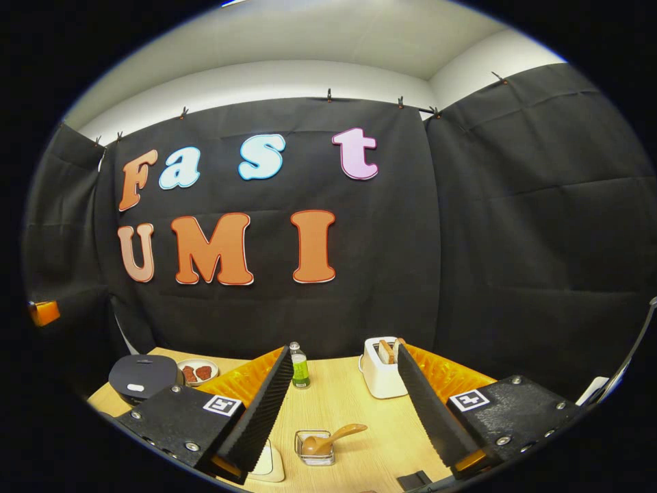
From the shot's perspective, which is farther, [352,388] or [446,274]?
[446,274]

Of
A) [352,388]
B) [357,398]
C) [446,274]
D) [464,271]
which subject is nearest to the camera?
[357,398]

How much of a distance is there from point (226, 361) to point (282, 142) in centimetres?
109.9

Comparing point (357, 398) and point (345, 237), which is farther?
point (345, 237)

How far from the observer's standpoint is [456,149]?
2.556ft

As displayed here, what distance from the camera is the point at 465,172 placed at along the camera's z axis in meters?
0.75

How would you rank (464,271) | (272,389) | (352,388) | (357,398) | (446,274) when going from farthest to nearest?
(446,274), (464,271), (352,388), (357,398), (272,389)

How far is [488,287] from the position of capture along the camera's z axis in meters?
0.64

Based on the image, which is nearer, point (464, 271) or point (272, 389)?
point (272, 389)

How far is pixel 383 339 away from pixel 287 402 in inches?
15.61

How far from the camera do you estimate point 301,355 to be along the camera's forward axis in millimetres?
604

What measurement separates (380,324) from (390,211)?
1.809ft

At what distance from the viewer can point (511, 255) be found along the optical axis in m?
0.56

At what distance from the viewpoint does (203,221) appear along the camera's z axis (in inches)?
30.84

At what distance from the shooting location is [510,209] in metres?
0.56

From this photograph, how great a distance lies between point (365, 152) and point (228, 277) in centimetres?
82.3

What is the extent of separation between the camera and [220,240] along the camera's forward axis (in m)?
0.79

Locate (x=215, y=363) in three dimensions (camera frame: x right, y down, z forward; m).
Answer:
(-0.484, 0.549, 0.701)

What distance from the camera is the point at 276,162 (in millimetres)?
819

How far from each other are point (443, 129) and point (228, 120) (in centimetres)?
104.0

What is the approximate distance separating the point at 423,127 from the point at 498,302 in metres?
0.98

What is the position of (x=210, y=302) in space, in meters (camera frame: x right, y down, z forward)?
(-0.504, 0.263, 0.804)

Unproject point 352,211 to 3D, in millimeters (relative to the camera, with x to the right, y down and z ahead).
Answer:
(93, -156, 857)
